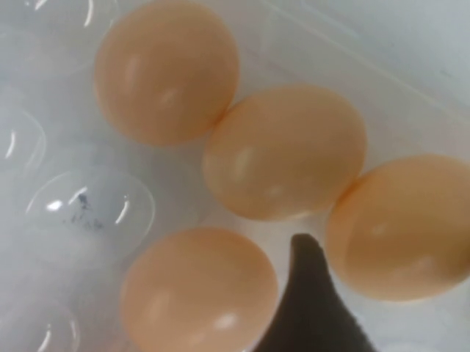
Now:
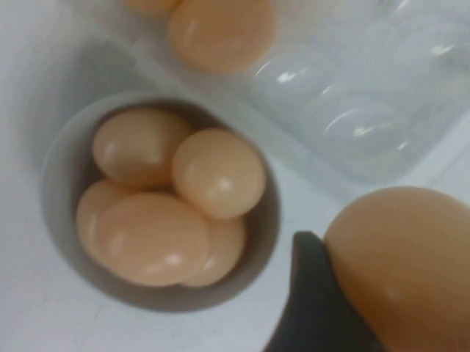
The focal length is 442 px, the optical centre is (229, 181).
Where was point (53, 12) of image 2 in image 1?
out of view
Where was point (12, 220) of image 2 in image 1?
out of view
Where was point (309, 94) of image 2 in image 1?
out of view
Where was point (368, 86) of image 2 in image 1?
out of view
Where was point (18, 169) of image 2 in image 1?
out of view
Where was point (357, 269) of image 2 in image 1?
moved
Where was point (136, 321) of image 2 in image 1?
out of view
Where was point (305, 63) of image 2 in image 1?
out of view
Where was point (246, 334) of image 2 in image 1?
out of view
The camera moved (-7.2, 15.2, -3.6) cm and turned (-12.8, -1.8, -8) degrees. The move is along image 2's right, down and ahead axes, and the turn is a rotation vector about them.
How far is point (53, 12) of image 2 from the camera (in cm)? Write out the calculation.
Same point in image 1: out of view, so can't triangulate
Estimated depth ≈ 25.3 cm
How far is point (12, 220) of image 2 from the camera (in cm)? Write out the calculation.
Same point in image 1: out of view, so can't triangulate
Estimated depth ≈ 28.4 cm
